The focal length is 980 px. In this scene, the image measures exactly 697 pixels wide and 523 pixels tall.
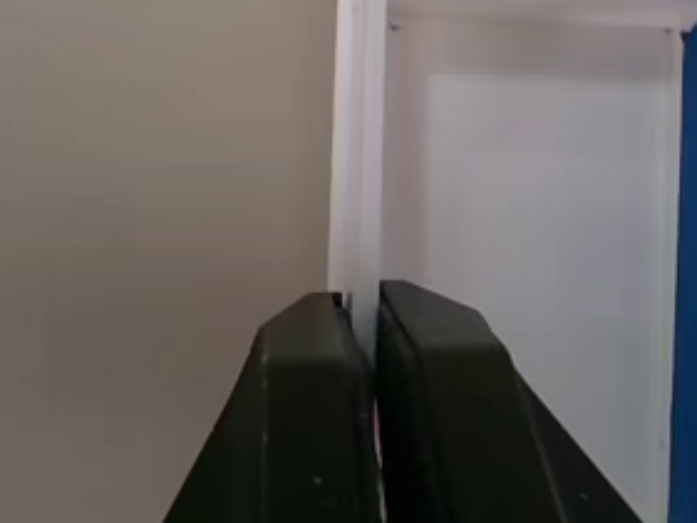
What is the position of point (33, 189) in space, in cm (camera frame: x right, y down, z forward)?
(-3.7, -0.8, 11.2)

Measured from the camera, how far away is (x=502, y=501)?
0.215 feet

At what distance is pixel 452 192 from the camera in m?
0.117

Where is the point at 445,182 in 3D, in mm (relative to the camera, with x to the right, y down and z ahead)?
(11, -9, 117)

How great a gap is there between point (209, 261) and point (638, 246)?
0.051m

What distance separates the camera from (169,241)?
11.2 centimetres

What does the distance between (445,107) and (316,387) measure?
55 mm

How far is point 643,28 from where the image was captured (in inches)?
4.75

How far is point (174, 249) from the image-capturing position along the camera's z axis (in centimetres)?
11.2

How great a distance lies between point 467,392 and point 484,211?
0.047 metres

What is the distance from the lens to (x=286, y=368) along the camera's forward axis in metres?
0.073

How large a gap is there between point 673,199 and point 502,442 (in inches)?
2.38

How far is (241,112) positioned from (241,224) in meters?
0.013

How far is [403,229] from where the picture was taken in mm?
115

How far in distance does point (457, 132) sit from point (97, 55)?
44 mm

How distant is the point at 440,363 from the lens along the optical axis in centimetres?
7.6

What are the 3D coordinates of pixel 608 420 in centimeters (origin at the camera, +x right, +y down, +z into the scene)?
(3.0, 1.8, 11.6)

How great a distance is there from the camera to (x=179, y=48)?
0.115 meters
